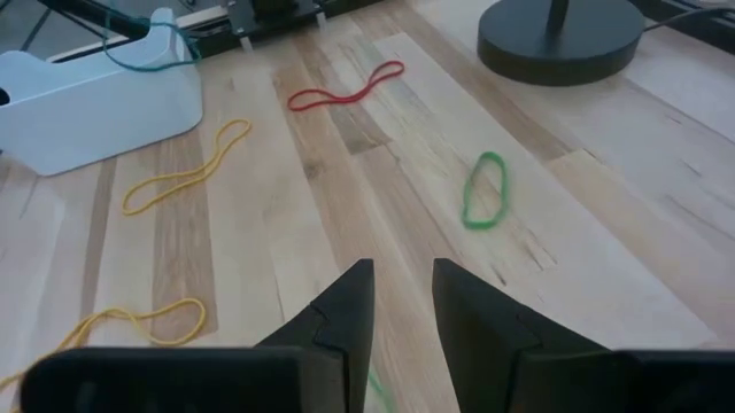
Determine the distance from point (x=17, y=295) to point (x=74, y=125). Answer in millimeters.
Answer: 159 millimeters.
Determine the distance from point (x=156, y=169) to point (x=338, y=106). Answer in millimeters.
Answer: 190 millimeters.
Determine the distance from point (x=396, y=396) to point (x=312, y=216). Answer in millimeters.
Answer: 146 millimeters.
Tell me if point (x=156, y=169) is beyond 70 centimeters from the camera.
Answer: No.
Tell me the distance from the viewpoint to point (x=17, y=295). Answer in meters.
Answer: 0.288 meters.
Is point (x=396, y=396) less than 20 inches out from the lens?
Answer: Yes.
